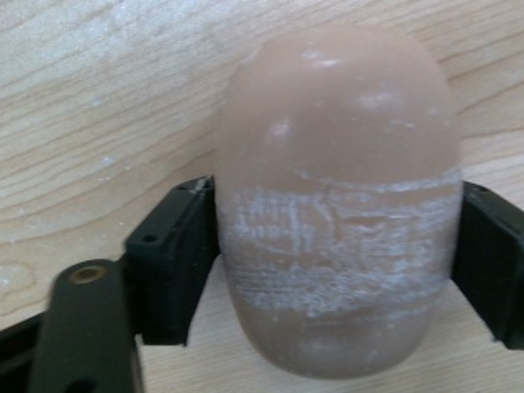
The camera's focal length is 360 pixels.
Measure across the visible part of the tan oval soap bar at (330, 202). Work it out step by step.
Real span ~ 5.1 cm
Edge pixels: (216, 202), (459, 202)
Apparent span = 459 - 216 = 243 px
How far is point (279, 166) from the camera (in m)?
0.066
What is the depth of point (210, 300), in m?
0.109
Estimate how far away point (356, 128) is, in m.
0.065
